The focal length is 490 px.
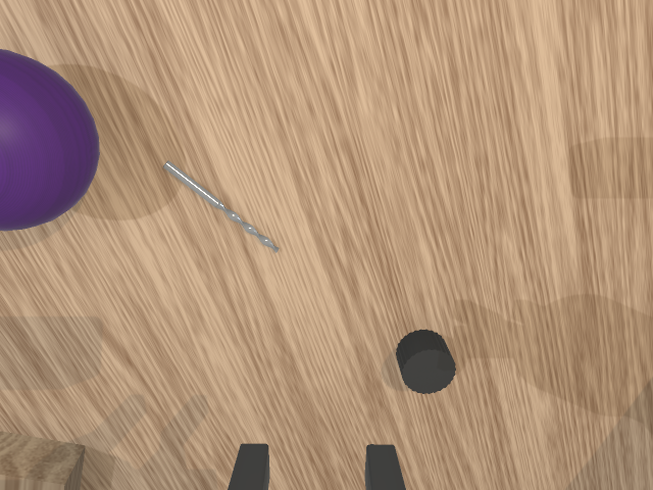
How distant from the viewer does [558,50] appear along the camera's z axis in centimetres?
21.7

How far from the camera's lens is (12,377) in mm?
272

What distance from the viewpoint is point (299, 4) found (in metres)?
0.205

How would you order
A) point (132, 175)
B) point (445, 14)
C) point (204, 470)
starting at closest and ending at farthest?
point (445, 14), point (132, 175), point (204, 470)

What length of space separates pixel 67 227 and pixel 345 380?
0.550 feet

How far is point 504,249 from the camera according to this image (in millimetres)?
254

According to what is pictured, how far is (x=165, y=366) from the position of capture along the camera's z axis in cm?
27.3

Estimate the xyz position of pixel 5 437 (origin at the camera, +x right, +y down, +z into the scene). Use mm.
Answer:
(-185, 111, 283)

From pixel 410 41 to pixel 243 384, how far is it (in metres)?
0.200

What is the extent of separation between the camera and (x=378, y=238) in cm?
24.8

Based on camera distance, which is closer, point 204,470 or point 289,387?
point 289,387

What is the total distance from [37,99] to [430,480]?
30.1 centimetres

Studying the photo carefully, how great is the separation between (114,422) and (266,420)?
0.089 metres

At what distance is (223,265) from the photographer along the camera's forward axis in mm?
251

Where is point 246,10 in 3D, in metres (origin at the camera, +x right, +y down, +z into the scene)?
(-0.033, -0.098, 0.205)

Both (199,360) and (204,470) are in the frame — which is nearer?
(199,360)

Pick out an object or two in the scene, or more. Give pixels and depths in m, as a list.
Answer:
- cap (424, 361): 0.257 m
- ball (42, 143): 0.169 m

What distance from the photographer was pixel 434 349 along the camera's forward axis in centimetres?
25.4
